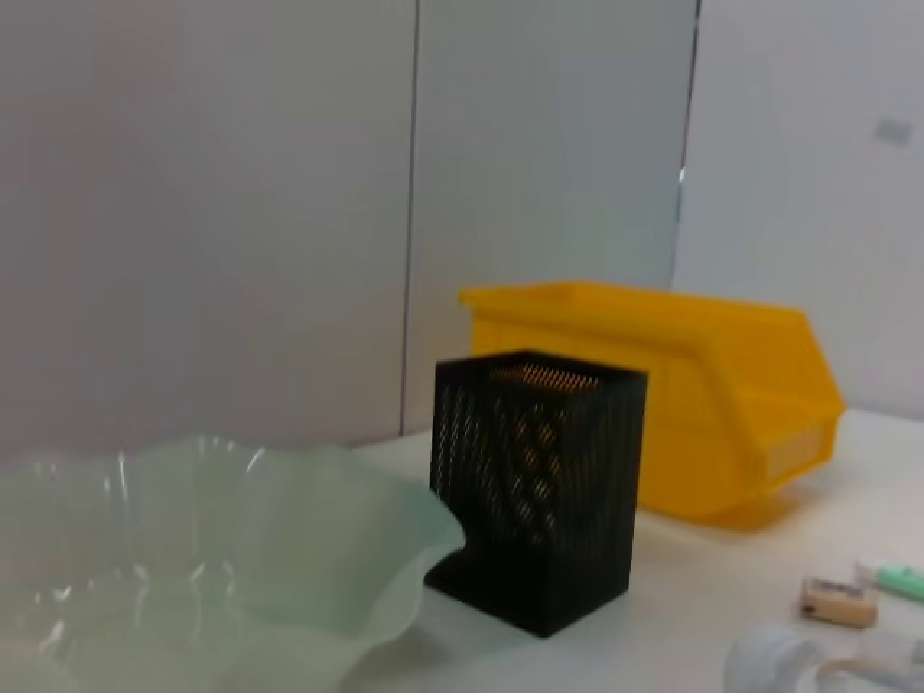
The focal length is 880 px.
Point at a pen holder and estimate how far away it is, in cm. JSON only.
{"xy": [537, 432], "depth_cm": 36.5}
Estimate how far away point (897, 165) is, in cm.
81.6
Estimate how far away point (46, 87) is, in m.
0.437
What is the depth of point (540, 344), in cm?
56.4
